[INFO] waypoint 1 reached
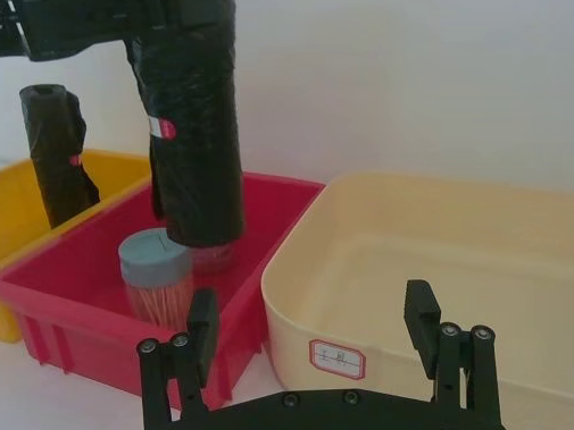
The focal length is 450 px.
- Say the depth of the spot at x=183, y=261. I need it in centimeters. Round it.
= 31
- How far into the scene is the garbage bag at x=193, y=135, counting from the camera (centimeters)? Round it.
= 21
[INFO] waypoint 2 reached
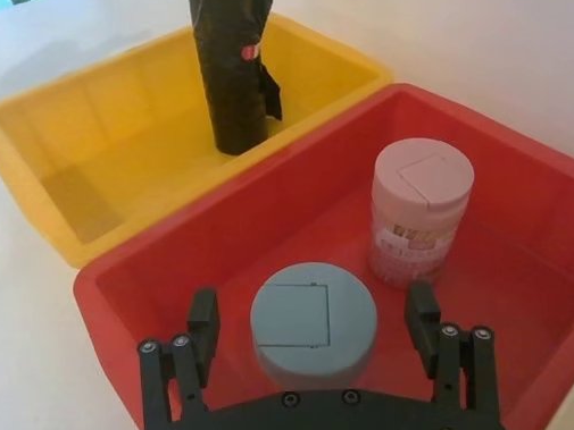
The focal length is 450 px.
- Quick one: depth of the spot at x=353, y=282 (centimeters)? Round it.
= 18
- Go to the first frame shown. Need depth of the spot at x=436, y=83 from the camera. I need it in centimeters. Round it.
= 43
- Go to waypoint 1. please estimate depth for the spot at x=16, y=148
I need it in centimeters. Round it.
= 68
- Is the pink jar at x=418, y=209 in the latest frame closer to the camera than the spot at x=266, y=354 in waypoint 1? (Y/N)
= Y.
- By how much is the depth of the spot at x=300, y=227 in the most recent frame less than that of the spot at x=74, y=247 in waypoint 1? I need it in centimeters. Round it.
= 6
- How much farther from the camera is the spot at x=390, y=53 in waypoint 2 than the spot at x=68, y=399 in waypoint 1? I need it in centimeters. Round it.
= 8
